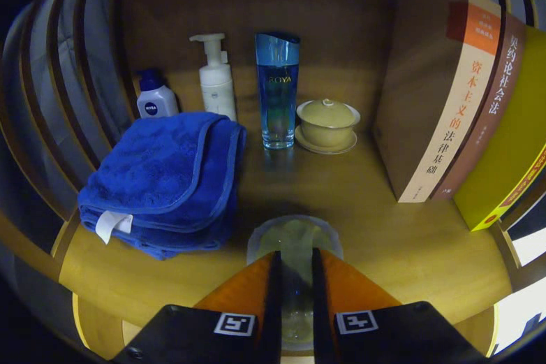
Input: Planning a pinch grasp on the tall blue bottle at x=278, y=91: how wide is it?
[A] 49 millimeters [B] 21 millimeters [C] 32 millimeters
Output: [A]
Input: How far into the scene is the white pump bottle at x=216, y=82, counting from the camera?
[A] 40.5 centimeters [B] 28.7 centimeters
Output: [B]
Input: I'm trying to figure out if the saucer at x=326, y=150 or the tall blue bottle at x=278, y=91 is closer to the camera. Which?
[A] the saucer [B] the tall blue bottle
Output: [B]
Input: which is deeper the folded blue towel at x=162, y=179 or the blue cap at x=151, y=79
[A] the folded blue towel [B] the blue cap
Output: [B]
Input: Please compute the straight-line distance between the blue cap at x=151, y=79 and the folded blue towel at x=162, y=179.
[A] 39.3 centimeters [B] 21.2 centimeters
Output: [B]
